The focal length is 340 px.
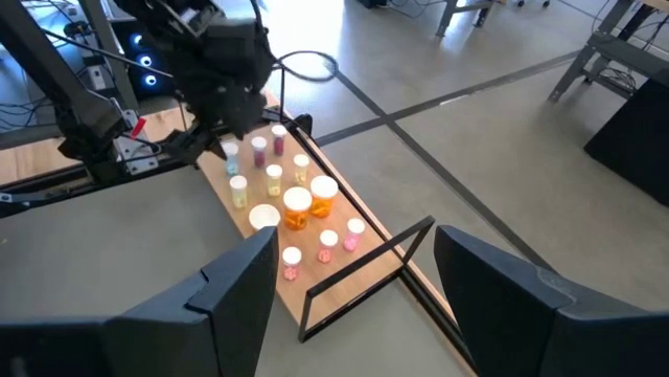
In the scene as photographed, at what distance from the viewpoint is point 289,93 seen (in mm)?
2364

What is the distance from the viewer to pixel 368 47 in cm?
295.0

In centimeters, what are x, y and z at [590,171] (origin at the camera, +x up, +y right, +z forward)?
(11.1, 167.4, 220.9)

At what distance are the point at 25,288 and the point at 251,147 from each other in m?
0.42

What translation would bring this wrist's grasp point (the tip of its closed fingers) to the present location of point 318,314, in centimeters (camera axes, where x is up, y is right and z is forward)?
(-16.3, -3.2, 38.5)

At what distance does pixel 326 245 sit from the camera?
0.54 m

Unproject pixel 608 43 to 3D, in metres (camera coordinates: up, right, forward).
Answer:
(0.975, 1.862, 2.288)

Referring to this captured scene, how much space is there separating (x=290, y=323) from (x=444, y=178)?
166.0cm

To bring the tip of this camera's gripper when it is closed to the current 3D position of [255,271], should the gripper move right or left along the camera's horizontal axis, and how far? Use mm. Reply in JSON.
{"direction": "left", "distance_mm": 29}

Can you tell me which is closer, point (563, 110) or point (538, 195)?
point (538, 195)

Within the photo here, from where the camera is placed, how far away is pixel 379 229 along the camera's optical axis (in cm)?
61.9

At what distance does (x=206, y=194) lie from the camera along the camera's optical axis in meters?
0.66

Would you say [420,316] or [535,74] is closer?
[420,316]

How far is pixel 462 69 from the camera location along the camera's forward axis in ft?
9.49

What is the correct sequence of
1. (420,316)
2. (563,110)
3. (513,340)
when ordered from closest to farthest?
(513,340), (420,316), (563,110)

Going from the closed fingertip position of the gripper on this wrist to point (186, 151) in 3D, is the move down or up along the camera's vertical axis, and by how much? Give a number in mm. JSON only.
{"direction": "up", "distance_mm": 67}

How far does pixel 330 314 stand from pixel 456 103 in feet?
7.82

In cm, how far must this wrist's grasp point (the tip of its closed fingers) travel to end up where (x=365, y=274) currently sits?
45.1

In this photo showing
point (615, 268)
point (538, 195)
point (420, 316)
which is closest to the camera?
point (420, 316)

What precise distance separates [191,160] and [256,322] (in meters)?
0.42

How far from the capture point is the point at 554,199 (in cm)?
199.0

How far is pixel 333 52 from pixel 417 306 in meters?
2.59

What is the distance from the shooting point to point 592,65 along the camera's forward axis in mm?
2658

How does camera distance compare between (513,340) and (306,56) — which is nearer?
(513,340)

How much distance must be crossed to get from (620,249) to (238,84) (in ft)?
7.19

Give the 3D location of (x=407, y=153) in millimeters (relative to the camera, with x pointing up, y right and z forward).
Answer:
(213, 454, 2100)

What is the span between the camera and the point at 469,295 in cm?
8.6
